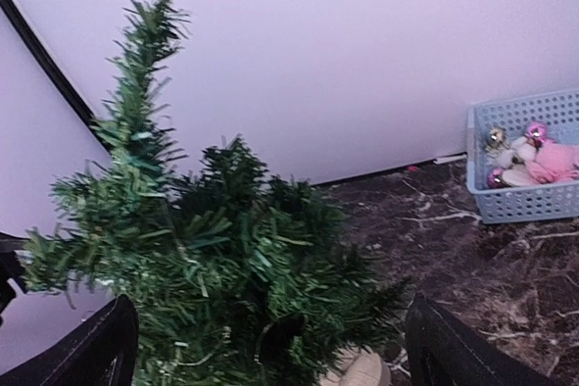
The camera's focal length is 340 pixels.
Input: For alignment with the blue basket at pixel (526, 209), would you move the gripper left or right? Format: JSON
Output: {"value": "right"}
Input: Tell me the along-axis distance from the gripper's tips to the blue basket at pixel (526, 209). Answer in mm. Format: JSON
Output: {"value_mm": 235}
